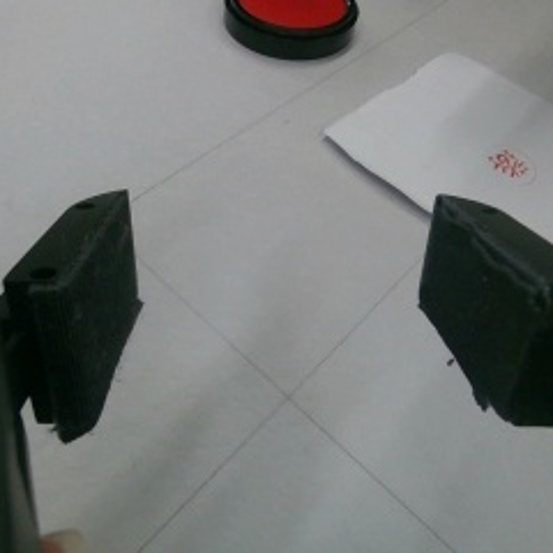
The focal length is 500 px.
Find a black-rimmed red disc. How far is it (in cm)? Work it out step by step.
Location: (291, 28)
Opposite edges: (229, 29), (351, 29)
Size in pixels = 351 - 229 = 122 px
Actual size ≈ 6.1 cm
Depth = focal length · actual size / size in pixels = 500 · 6.1 / 122 = 25.0 cm
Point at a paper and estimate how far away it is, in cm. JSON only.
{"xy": [459, 134], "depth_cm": 22.5}
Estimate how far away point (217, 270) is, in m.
0.176
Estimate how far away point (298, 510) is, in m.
0.135
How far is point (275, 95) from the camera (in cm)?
23.2
